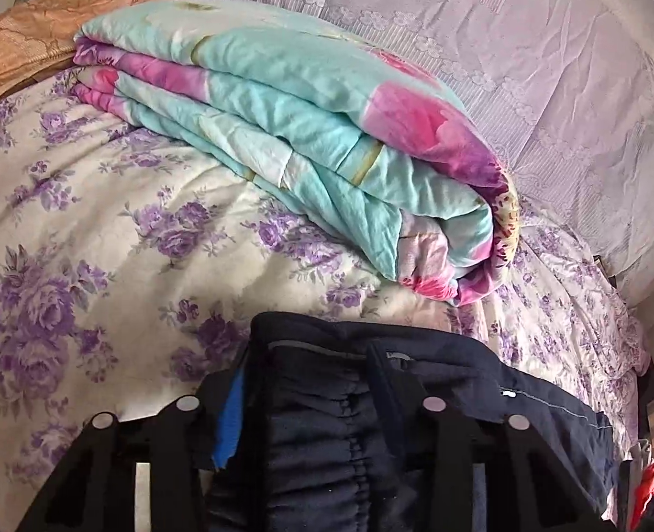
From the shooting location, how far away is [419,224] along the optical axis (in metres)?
0.183

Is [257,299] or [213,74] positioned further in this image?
[213,74]

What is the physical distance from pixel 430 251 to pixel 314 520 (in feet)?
0.534

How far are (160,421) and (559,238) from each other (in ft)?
2.198

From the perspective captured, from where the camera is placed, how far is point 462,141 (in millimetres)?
159

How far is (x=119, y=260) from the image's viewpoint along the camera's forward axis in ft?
0.361

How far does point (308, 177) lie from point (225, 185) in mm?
53

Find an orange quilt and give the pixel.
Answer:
(26, 34)

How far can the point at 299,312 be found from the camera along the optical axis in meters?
0.146

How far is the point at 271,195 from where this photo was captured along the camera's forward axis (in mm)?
192

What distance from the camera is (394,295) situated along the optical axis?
192 millimetres

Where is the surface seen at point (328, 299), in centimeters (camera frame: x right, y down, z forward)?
(0.1, 1.8, 16.1)

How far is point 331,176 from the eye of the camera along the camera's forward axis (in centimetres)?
18.3

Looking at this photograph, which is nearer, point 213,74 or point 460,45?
point 213,74

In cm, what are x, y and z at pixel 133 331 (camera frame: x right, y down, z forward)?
(-7.7, 2.6, 9.7)

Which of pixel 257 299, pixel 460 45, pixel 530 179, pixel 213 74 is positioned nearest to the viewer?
pixel 257 299

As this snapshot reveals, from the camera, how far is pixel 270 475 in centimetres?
8.5

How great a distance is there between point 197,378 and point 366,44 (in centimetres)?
39.3
